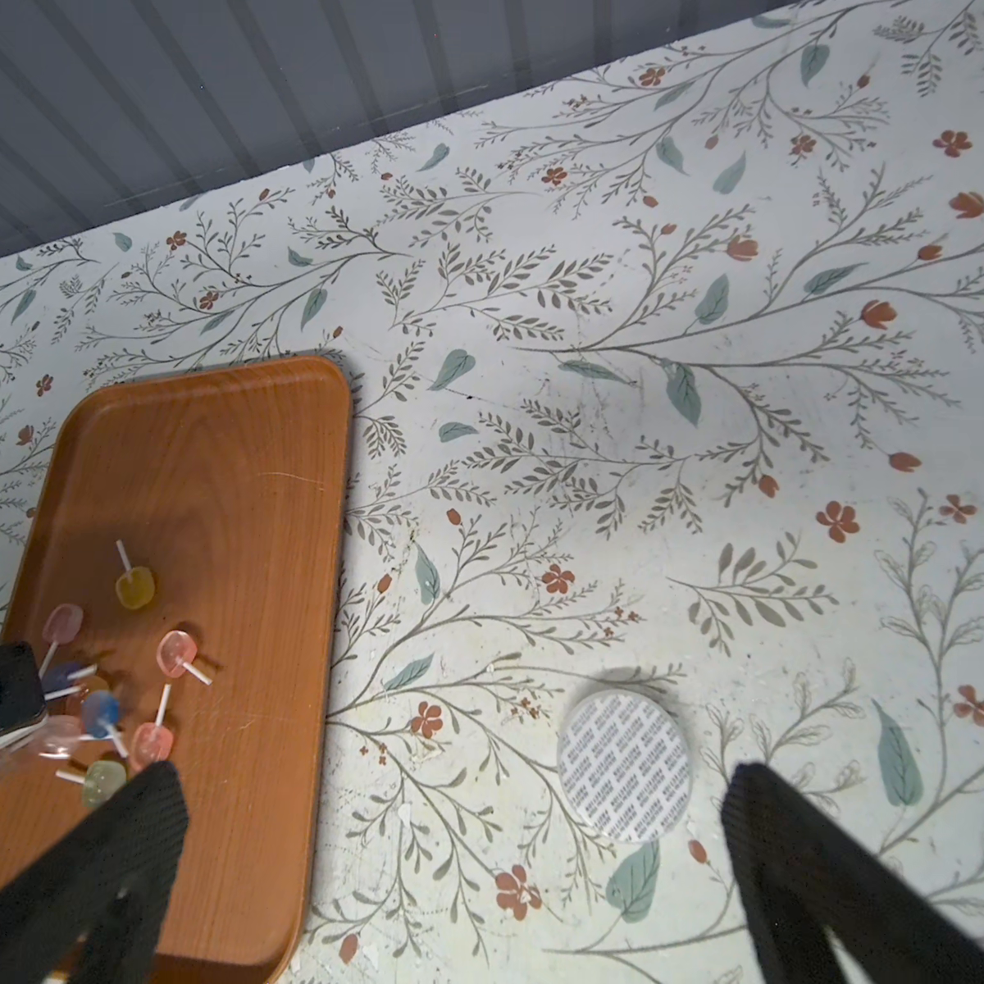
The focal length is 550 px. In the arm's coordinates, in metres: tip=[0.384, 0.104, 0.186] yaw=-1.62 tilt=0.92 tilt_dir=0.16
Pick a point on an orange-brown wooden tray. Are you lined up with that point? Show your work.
Orange-brown wooden tray: pixel (194, 466)
Where the gripper would land if lowered vertically: (559, 771)
Error right in the image ~ -0.218 m
Error up in the image ~ 0.157 m
Image right, in the arm's axes = (cos(yaw), sin(yaw)) = (cos(-1.62), sin(-1.62)) = (-0.049, -0.999)
Image up, in the arm's axes = (-sin(yaw), cos(yaw)) = (0.999, -0.049)
Move = error right * image right + error up * image up = -0.218 * (-0.049, -0.999) + 0.157 * (0.999, -0.049) = (0.168, 0.210) m
Target = tip + move = (0.384, 0.104) + (0.168, 0.210) = (0.552, 0.314) m
Length of the move = sqrt(0.168**2 + 0.210**2) = 0.269 m
Lined up (within 0.02 m)? 0.269 >= 0.02, so no
